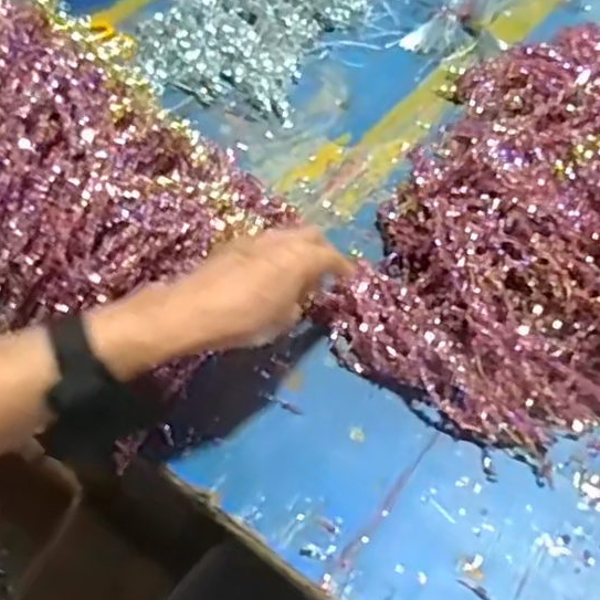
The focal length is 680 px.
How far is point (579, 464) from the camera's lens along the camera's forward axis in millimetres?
439

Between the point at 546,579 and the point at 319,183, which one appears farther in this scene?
the point at 319,183

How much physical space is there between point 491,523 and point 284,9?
608 millimetres

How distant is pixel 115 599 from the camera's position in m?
0.84

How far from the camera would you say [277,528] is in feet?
1.37

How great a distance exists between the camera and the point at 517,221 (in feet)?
1.61

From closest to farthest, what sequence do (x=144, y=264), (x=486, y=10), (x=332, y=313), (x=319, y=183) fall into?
(x=144, y=264) → (x=332, y=313) → (x=319, y=183) → (x=486, y=10)

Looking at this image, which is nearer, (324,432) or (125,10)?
(324,432)

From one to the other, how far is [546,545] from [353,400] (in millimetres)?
145

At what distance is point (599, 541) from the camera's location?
41.1 cm

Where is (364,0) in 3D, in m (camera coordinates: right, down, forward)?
(0.079, -0.372, 0.818)

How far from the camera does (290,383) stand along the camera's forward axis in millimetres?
484

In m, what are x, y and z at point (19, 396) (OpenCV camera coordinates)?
(-0.145, 0.049, 0.351)

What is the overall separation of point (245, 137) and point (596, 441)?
42.3 centimetres

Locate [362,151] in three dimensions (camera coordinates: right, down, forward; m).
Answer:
(0.061, -0.145, 0.655)

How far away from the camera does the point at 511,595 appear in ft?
1.29

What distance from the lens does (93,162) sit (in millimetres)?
429

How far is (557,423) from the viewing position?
455 mm

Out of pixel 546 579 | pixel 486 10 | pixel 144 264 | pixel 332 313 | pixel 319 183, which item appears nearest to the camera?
pixel 546 579

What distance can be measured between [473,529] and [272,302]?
179 mm

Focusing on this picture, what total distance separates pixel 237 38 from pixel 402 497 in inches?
21.29

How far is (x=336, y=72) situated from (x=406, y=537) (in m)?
0.52

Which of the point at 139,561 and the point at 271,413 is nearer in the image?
the point at 271,413
